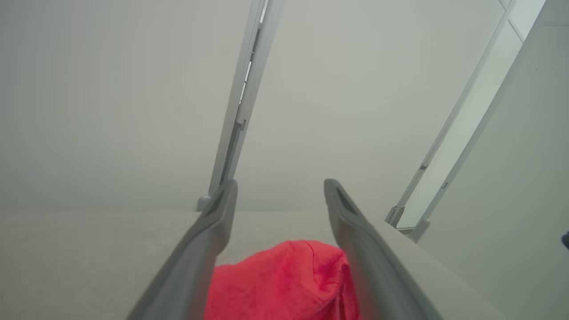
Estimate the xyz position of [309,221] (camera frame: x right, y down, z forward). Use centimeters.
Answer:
(5.8, 12.0, 51.3)

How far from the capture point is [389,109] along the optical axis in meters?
0.837

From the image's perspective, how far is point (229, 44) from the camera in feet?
1.689

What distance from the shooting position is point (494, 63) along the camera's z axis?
0.896 meters

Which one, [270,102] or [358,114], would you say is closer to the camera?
[270,102]

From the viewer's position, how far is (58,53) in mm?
376

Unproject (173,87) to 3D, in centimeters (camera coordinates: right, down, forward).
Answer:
(-25.9, -19.5, 49.7)

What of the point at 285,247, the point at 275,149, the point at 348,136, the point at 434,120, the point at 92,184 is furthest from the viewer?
the point at 434,120

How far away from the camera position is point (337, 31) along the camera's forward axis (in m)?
0.619

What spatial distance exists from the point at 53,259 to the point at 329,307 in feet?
0.994

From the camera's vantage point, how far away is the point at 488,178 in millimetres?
895

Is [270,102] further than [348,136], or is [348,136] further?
[348,136]

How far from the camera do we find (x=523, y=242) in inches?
29.95

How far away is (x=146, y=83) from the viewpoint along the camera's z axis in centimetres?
46.7

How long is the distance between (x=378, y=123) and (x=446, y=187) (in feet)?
1.771

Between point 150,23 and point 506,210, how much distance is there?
1306mm

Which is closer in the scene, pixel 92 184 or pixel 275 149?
pixel 92 184

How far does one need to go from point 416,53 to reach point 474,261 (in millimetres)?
894

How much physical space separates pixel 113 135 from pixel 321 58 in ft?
1.893

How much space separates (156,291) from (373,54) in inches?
32.71

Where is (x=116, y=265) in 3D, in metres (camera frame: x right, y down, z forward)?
(-0.198, 0.111, 0.247)

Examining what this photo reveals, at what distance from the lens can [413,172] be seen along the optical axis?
109.2cm

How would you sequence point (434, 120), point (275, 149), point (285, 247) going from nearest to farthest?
1. point (285, 247)
2. point (275, 149)
3. point (434, 120)
